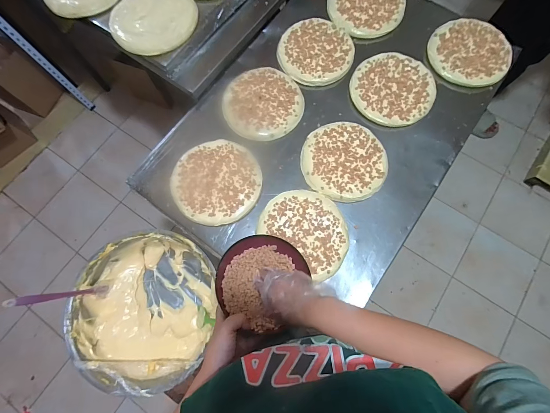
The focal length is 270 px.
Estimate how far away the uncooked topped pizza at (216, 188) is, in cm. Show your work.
Opposite edges: (170, 181), (262, 181)
Physical span ≈ 21.0 cm
Span in the image = 262 - 170 = 92 px
Distance from the camera = focal length × physical span / span in the image = 270 × 21.0 / 92 = 61.6 cm
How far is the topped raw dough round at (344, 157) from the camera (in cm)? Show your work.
Opposite edges: (300, 161), (388, 161)
Physical span ≈ 20.3 cm
Span in the image = 388 - 300 = 88 px
Distance from the camera = focal length × physical span / span in the image = 270 × 20.3 / 88 = 62.3 cm
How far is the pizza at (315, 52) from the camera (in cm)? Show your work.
Opposite edges: (276, 52), (354, 52)
Physical span ≈ 20.4 cm
Span in the image = 354 - 276 = 78 px
Distance from the camera = focal length × physical span / span in the image = 270 × 20.4 / 78 = 70.6 cm
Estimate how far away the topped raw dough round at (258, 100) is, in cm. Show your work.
Opposite edges: (221, 104), (304, 104)
Physical span ≈ 20.4 cm
Span in the image = 304 - 221 = 83 px
Distance from the camera = focal length × physical span / span in the image = 270 × 20.4 / 83 = 66.4 cm
